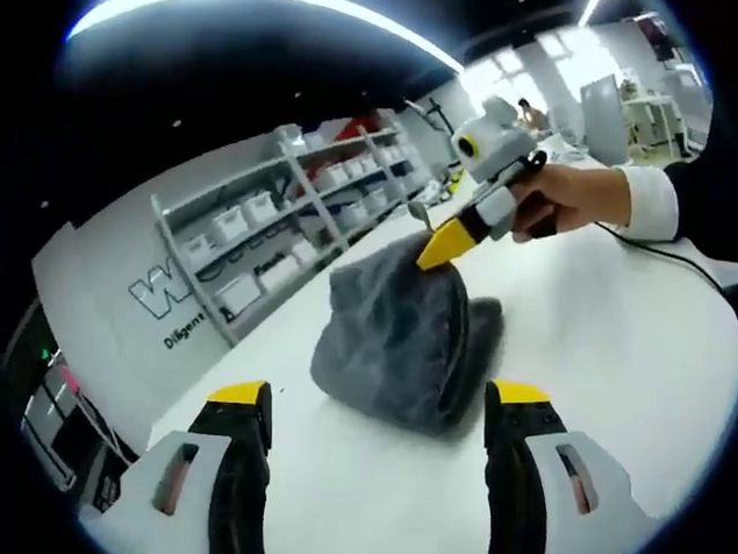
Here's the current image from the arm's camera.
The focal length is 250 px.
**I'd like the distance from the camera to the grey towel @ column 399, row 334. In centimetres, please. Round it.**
About 20 centimetres from the camera.

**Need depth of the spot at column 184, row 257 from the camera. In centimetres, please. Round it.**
Depth: 166 centimetres.

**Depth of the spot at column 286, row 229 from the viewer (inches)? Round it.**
Roughly 115 inches from the viewpoint.

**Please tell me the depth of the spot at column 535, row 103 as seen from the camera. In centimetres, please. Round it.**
Estimated at 335 centimetres.

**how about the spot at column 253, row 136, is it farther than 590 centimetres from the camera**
No

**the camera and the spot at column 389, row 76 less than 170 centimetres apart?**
No

